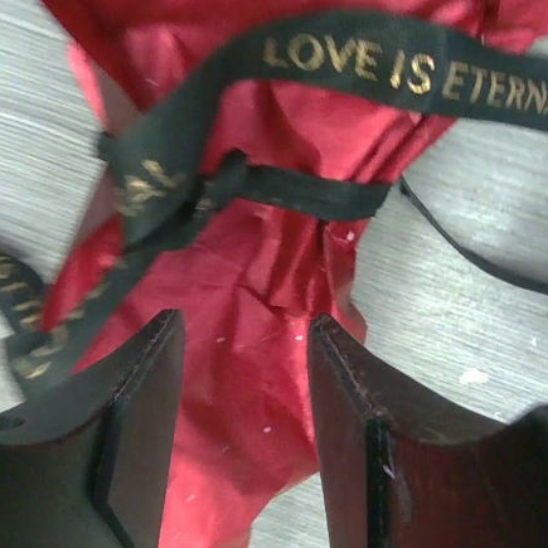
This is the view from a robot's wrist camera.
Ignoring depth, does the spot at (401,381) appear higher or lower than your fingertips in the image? In the image, the spot at (401,381) appears lower than the fingertips.
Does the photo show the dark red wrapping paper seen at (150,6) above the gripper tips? Yes.
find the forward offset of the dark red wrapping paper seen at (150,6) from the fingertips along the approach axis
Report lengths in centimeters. 7.5 centimeters forward.
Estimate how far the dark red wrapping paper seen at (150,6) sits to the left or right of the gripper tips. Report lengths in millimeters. About 26 millimeters to the left.
